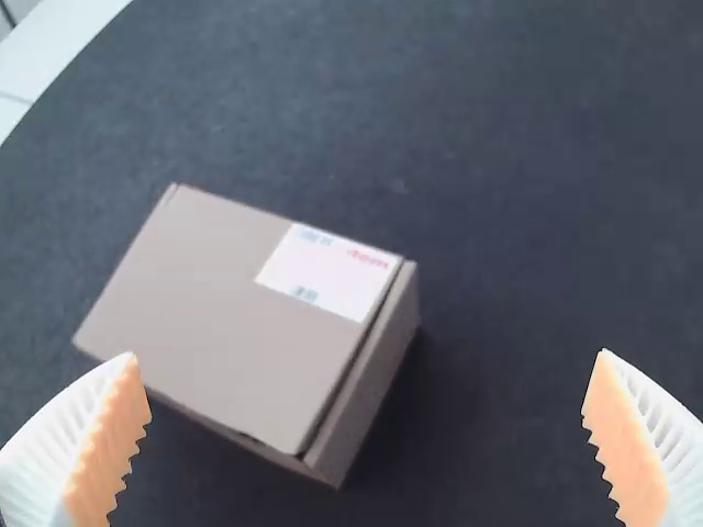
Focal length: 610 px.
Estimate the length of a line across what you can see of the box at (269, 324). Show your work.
Physical size ≈ 18.7 cm
Opposite edges: (127, 253), (389, 384)
Size in pixels = sqrt((389 - 127)^2 + (384 - 253)^2) = 293 px
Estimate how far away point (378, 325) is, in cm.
32.3
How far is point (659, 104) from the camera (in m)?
0.487
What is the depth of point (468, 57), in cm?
53.8
